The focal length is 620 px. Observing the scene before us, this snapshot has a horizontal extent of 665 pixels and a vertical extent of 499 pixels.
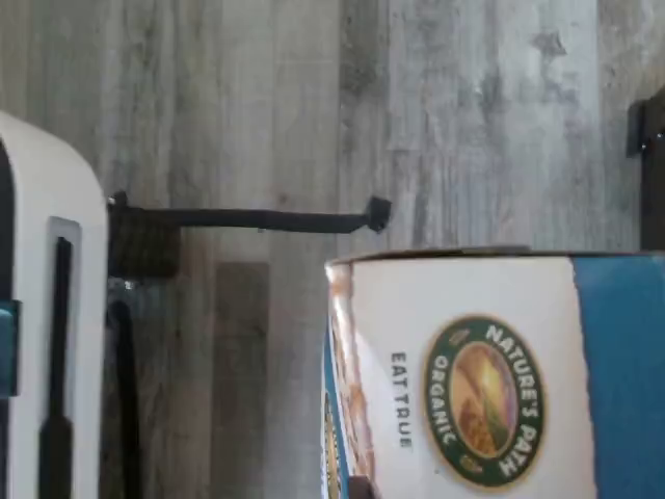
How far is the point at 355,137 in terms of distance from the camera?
622 millimetres

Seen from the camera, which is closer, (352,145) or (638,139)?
(638,139)

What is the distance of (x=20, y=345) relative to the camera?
0.286 metres

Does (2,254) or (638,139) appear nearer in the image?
(2,254)

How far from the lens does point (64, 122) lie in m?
0.660

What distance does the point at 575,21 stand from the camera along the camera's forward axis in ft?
1.983

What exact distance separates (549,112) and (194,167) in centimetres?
35.3

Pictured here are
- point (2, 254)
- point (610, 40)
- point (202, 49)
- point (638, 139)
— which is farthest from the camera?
point (202, 49)

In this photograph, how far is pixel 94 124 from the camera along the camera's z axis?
0.656m

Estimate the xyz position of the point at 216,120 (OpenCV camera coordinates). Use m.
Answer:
(-0.127, -0.144, 0.641)

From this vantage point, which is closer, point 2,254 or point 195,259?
point 2,254

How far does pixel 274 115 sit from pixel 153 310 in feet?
0.759

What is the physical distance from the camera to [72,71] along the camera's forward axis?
2.176ft

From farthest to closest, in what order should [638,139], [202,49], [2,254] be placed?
[202,49], [638,139], [2,254]

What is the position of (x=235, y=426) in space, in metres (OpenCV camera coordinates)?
(-0.103, 0.162, 0.613)

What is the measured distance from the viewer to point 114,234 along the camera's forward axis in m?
0.467

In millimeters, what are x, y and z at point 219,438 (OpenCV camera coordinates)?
(-119, 173, 614)

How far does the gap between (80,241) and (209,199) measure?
0.275 metres

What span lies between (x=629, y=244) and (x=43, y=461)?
506 mm

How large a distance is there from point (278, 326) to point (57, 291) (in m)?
0.293

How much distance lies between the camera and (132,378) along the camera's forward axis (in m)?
0.628

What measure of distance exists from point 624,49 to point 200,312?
48.2 cm

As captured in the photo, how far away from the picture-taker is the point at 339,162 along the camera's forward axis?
24.49 inches
